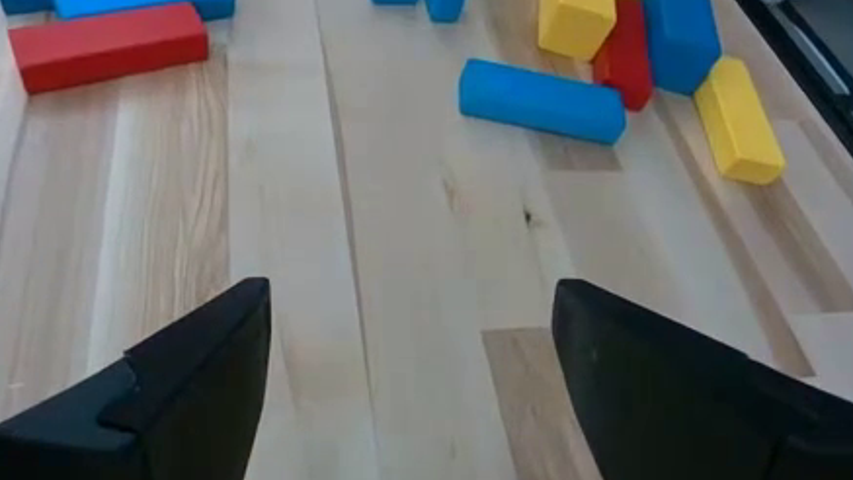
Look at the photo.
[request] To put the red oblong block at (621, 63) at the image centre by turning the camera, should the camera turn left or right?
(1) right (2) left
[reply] 1
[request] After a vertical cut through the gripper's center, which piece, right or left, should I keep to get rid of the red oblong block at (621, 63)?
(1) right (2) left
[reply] 2
